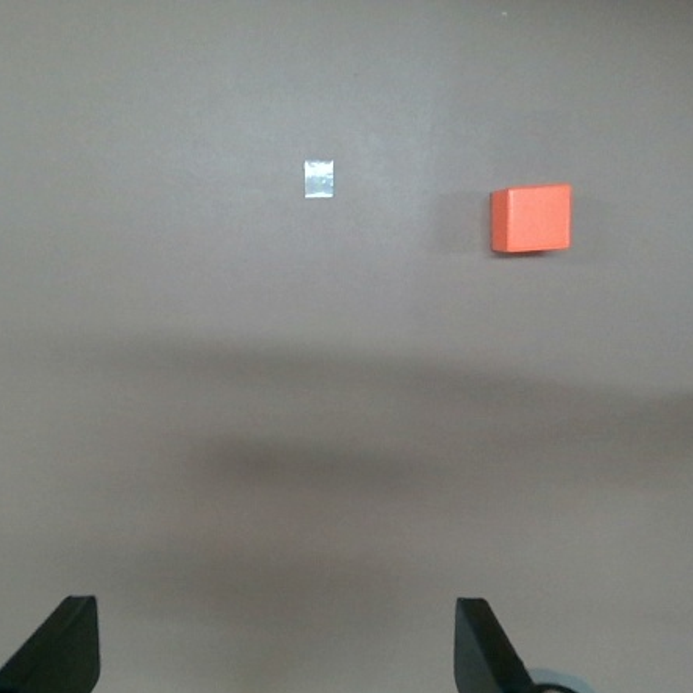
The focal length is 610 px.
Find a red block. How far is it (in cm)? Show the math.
Location: (532, 215)
Edges: (491, 218), (570, 218)
Size in the image = 570 - 491 = 79 px
Physical size ≈ 6.0 cm
Distance = focal length × physical size / size in the image = 610 × 6.0 / 79 = 46.3 cm
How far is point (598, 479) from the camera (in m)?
0.572
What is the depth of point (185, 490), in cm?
57.6
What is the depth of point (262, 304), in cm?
53.3
